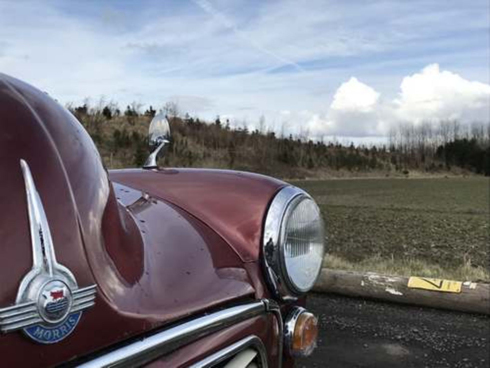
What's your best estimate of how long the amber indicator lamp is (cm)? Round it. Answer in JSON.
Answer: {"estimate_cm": 10}
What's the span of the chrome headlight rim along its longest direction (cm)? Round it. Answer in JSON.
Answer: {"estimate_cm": 22}
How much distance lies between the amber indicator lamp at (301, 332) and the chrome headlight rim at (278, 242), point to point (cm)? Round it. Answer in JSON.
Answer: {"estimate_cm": 20}
